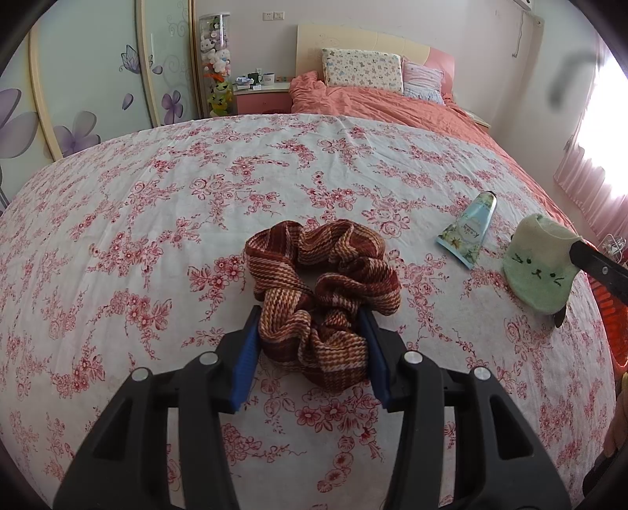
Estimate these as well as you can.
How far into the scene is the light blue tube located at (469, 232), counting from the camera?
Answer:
6.7 inches
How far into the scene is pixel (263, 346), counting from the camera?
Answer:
4.0 inches
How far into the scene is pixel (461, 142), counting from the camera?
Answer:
13.5 inches
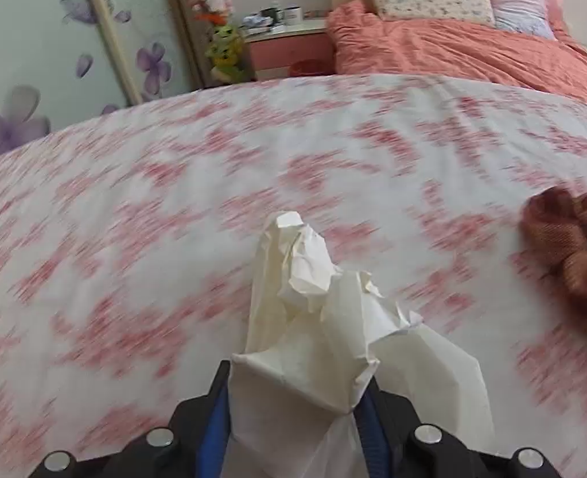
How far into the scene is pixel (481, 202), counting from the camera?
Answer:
7.0 inches
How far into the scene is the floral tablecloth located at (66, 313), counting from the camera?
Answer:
6.4 inches
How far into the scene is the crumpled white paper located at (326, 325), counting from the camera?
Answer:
3.8 inches
